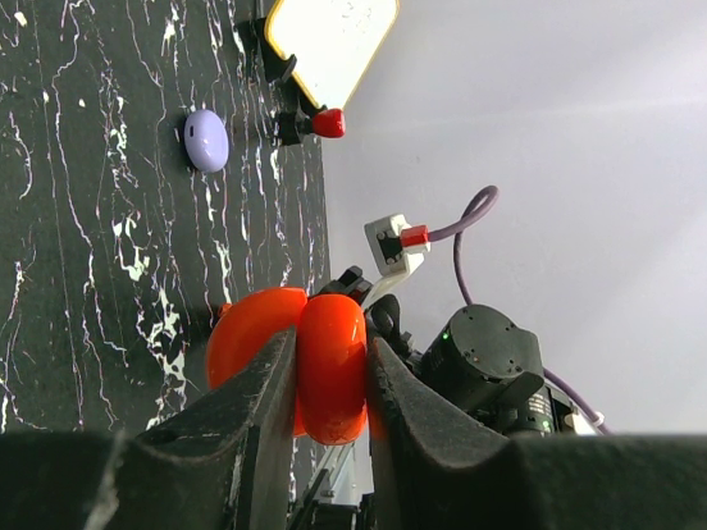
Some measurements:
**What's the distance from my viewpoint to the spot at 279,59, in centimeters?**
55.5 centimeters

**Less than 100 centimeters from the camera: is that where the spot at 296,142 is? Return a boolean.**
true

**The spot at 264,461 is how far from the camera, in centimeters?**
8.4 centimeters

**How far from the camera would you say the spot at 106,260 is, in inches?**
11.4 inches

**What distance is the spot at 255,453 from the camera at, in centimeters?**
7.5 centimeters

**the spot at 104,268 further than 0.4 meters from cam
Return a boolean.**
false

